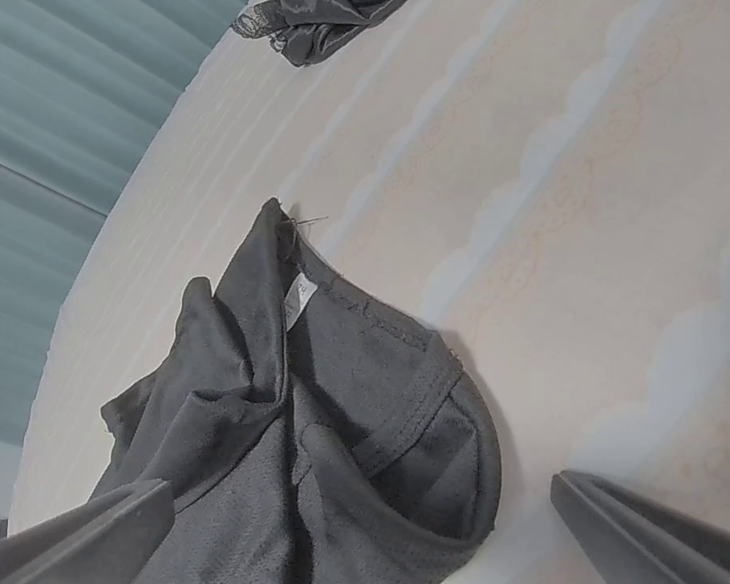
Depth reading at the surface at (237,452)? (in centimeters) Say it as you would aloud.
Sixteen centimetres
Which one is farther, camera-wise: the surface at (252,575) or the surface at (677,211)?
The surface at (252,575)
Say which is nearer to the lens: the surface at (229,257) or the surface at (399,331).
The surface at (399,331)
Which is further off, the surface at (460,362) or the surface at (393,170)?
The surface at (393,170)
